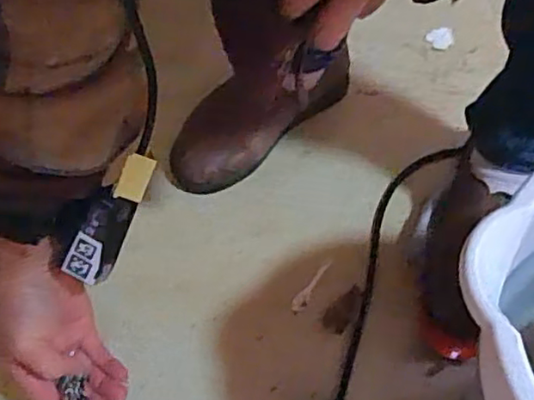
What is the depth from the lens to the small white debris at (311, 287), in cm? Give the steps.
Opposite edges: (331, 262), (291, 311)
Physical span across the line of sight ≈ 5.9 cm
Span in the image = √((331 − 291)² + (311 − 262)²) = 63 px
Focal length ≈ 610 px
Distance = focal length × physical span ÷ span in the image = 610 × 5.9 ÷ 63 = 57.1 cm
